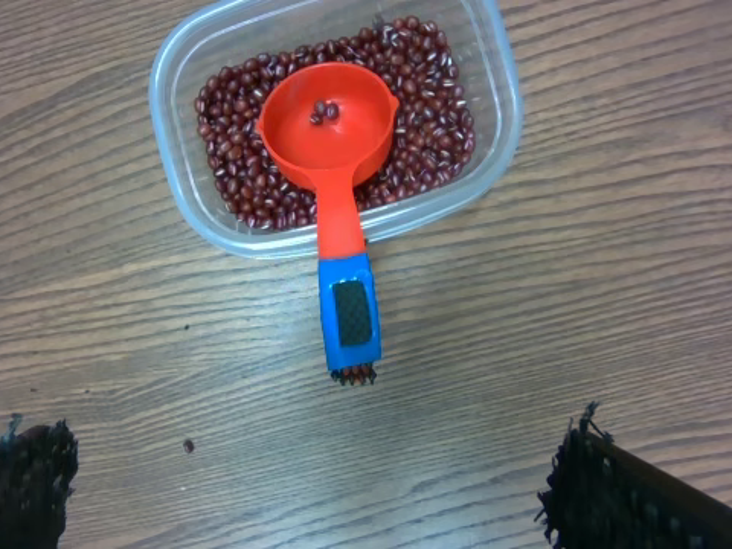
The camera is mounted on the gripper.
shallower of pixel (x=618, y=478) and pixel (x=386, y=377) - pixel (x=618, y=478)
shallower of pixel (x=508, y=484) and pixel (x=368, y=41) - pixel (x=368, y=41)
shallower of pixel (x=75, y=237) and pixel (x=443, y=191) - pixel (x=443, y=191)
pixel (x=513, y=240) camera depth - 0.290 m
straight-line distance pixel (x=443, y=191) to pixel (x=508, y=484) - 0.181 m
